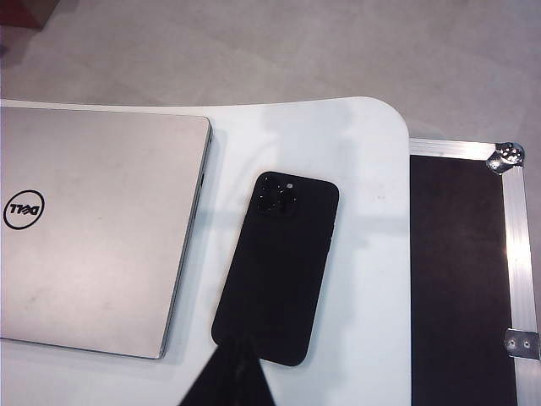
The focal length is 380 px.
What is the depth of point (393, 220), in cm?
34.5
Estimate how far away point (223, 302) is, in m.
0.319
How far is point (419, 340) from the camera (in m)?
0.463
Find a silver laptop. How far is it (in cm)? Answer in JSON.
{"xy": [100, 185], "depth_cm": 36.7}
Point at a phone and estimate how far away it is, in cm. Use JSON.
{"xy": [267, 304], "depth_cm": 31.8}
